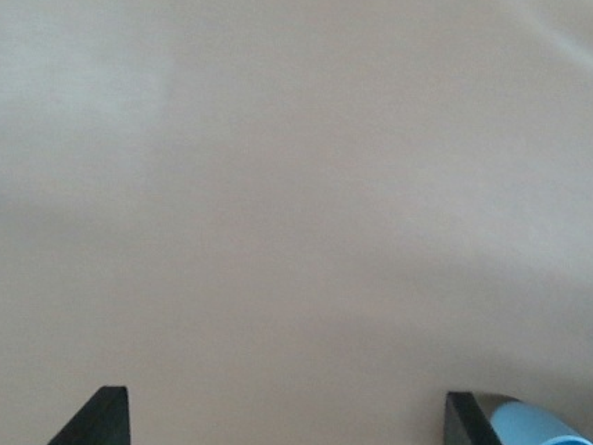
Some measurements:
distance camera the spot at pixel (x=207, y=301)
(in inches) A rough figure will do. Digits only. 21
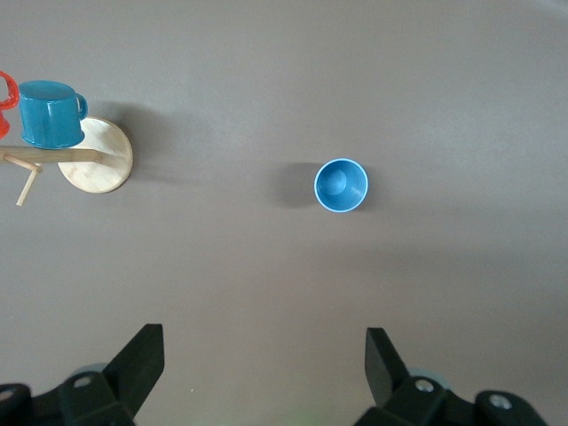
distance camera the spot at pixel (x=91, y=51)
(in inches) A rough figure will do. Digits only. 23
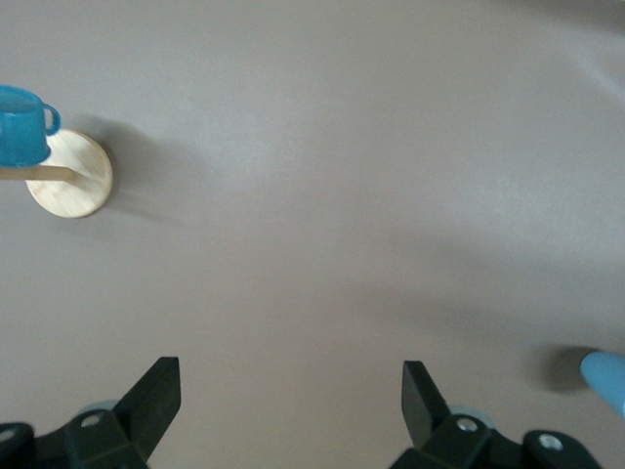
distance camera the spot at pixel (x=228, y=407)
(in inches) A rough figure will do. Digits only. 24
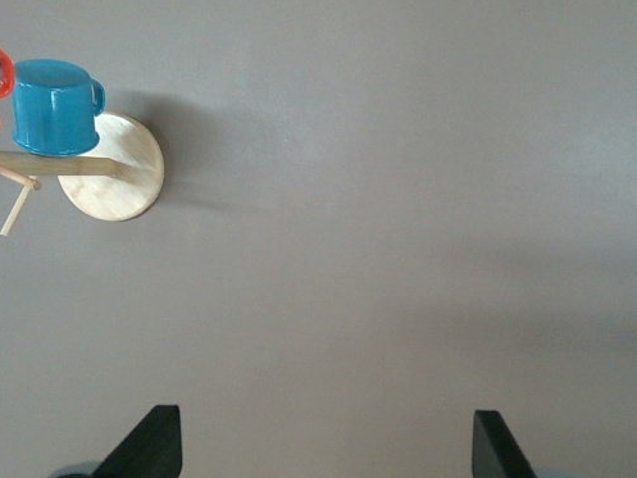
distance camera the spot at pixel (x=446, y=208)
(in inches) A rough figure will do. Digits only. 23
